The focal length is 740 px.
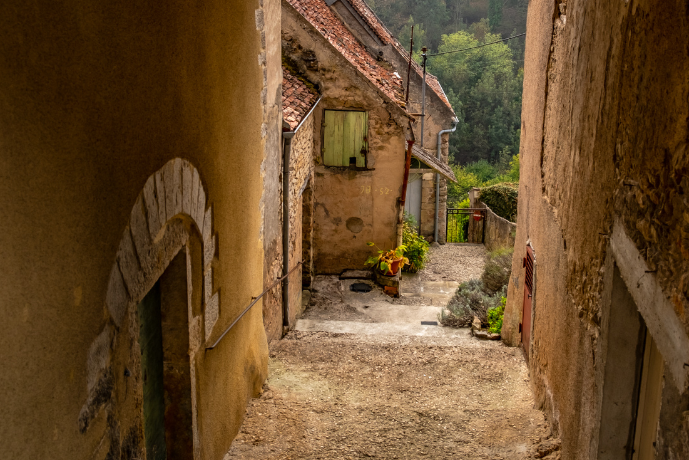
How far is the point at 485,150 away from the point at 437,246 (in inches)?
751

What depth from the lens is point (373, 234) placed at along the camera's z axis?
13.4 metres

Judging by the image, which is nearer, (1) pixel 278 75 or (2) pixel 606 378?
(2) pixel 606 378

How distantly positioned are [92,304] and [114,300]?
0.22 m

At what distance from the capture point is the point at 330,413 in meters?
5.64

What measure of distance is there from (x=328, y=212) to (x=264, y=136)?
731 centimetres

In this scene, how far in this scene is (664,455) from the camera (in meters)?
2.42

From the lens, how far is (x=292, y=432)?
17.4 ft

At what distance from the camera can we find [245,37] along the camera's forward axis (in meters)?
5.03

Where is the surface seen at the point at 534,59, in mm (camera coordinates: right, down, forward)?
(1783, -1602, 6788)

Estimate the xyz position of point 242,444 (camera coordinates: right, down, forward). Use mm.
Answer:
(-679, 1429, 5038)

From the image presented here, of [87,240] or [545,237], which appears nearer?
[87,240]

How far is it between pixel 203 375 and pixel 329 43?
8.19 meters

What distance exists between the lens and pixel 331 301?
11765 mm

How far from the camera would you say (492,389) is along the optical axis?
6.28 m

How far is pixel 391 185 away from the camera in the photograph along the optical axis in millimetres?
13291

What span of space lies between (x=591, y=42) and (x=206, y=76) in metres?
2.18

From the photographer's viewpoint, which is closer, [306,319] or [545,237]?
[545,237]

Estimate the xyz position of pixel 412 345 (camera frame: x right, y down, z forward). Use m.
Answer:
(0.70, 1.17, 7.58)

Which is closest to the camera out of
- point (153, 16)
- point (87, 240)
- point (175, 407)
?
point (87, 240)

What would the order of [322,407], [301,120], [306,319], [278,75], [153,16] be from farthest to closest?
1. [306,319]
2. [301,120]
3. [278,75]
4. [322,407]
5. [153,16]

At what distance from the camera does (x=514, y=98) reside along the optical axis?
36.4 meters

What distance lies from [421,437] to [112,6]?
3.72 m
